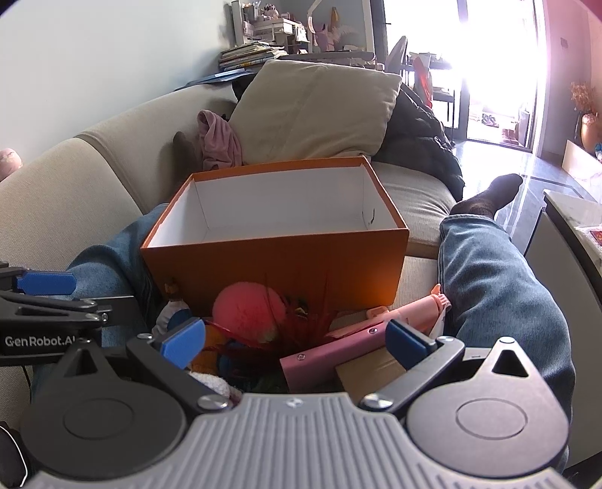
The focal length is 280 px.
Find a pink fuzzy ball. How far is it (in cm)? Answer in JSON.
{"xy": [246, 310], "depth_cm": 30.7}
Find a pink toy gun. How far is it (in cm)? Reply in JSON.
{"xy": [357, 339], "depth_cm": 26.4}
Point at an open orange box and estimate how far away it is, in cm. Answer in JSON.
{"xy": [274, 267], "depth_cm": 32.3}
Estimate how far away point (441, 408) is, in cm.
5.0
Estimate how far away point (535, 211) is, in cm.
124.4
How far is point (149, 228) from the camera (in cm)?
40.6
